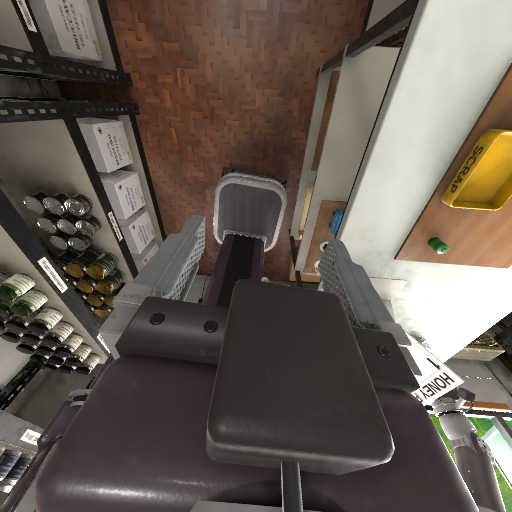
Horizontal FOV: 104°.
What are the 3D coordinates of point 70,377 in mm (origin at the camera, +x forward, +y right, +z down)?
(1104, -1030, 674)

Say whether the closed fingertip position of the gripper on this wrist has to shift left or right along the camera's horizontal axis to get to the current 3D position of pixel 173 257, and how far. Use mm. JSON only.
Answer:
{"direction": "left", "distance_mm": 51}

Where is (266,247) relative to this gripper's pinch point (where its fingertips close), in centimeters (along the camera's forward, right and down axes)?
(111.2, 6.0, -4.4)

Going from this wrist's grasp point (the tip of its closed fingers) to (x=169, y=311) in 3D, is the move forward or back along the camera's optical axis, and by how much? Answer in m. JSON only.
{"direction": "back", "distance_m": 0.089}

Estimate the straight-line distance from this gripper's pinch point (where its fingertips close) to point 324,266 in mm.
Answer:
49

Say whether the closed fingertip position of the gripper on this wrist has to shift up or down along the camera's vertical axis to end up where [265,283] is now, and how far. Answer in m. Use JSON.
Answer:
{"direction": "down", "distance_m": 0.019}

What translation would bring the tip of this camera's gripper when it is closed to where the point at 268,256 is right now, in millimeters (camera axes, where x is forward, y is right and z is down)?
(1462, 94, 15)

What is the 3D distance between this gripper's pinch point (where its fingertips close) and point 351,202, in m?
0.374

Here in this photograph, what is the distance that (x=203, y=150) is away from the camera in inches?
46.25

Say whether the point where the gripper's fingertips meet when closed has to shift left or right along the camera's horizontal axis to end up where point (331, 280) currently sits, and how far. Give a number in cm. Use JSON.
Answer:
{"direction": "right", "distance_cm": 4.4}

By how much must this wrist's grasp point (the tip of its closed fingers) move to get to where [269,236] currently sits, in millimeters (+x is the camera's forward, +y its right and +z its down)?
(1061, 75, -109)

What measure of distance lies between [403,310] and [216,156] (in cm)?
118.5

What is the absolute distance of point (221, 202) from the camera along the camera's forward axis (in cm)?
110.4

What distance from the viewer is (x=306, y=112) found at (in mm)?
1038

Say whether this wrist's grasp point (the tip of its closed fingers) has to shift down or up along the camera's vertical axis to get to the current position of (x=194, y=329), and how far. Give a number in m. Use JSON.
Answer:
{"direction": "down", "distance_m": 0.035}

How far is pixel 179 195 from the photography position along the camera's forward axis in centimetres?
135.1

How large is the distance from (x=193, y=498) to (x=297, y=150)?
131.2 centimetres

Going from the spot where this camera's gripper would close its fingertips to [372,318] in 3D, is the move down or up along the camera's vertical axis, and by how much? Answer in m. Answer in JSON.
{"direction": "down", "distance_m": 0.041}

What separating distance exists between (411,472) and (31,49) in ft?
3.604

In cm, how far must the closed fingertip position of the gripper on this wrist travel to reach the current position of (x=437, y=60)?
41.6
